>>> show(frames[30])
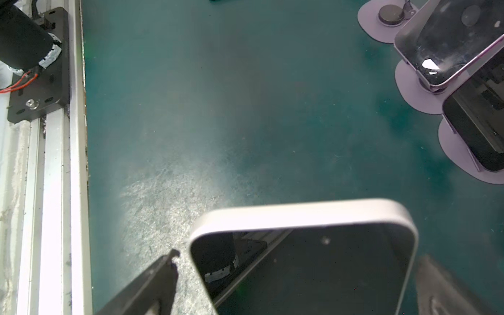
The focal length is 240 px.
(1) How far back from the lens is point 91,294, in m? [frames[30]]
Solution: 0.268m
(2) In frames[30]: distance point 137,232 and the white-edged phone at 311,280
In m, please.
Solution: 0.233m
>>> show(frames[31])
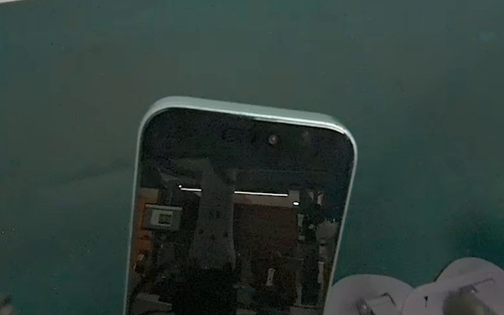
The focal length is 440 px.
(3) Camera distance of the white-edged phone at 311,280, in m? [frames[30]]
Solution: 0.086m
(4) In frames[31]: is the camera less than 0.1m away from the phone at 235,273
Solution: no
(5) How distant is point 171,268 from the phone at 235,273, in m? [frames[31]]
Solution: 0.022m
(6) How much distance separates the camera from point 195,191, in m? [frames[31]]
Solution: 0.147m
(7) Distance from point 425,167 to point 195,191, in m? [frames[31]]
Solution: 0.260m
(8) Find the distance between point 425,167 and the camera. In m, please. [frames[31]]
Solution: 0.357m
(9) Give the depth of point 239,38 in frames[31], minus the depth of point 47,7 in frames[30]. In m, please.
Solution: -0.090m
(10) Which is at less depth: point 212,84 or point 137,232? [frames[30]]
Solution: point 137,232
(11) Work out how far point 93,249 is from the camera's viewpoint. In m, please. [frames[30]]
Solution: 0.283m
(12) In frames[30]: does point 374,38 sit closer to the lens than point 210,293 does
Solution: no
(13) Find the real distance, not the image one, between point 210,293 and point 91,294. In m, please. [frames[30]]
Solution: 0.227m
